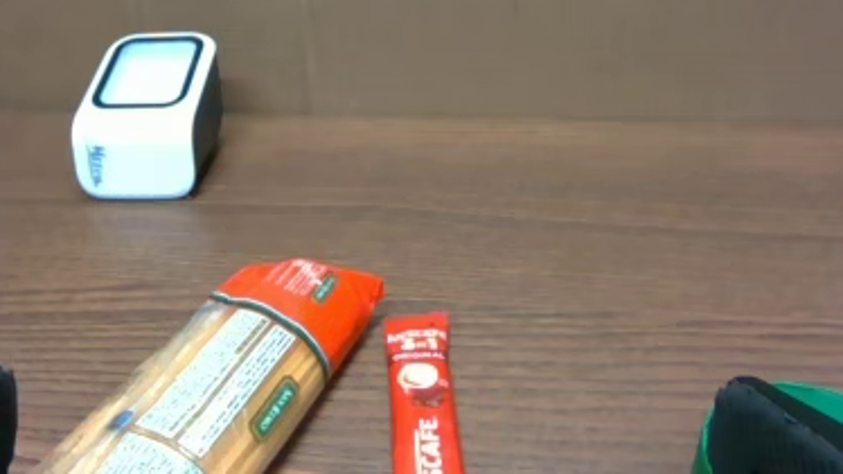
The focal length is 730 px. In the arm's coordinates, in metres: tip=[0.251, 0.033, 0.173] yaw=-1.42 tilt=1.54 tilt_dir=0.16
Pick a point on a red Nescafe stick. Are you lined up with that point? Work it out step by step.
Red Nescafe stick: pixel (424, 439)
Spot straight below the gripper: below the image
Gap right in the image ≈ 0.016 m
Gap up in the image ≈ 0.151 m
Image right, in the arm's axes = (cos(yaw), sin(yaw)) = (cos(-1.42), sin(-1.42)) = (0.150, -0.989)
Image up, in the arm's axes = (-sin(yaw), cos(yaw)) = (0.989, 0.150)
Move = gap right × image right + gap up × image up = 0.016 × (0.150, -0.989) + 0.151 × (0.989, 0.150) = (0.152, 0.007) m
New position = tip + move = (0.251, 0.033) + (0.152, 0.007) = (0.403, 0.040) m
Length of the move = √(0.152² + 0.007²) = 0.152 m
Lined up (within 0.02 m)? 0.152 ≥ 0.02, so no
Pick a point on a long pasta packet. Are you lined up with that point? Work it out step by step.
Long pasta packet: pixel (203, 411)
Spot straight below the gripper: below the image
Gap right in the image ≈ -0.072 m
Gap up in the image ≈ 0.142 m
Image right, in the arm's axes = (cos(yaw), sin(yaw)) = (cos(-1.42), sin(-1.42)) = (0.150, -0.989)
Image up, in the arm's axes = (-sin(yaw), cos(yaw)) = (0.989, 0.150)
Move = gap right × image right + gap up × image up = -0.072 × (0.150, -0.989) + 0.142 × (0.989, 0.150) = (0.130, 0.093) m
New position = tip + move = (0.251, 0.033) + (0.130, 0.093) = (0.381, 0.126) m
Length of the move = √(0.130² + 0.093²) = 0.160 m
Lined up (within 0.02 m)? 0.160 ≥ 0.02, so no
